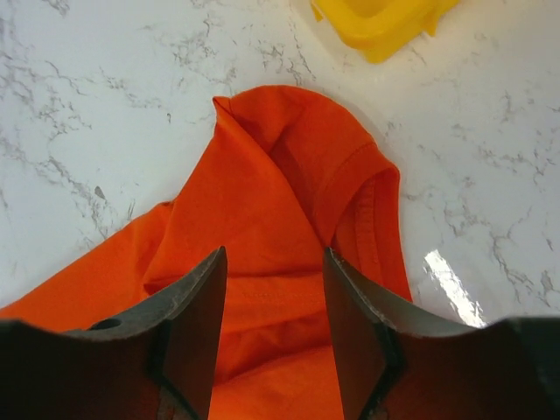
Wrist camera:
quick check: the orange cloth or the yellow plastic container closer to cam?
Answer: yellow plastic container
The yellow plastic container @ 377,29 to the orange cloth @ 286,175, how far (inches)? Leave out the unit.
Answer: 4.1
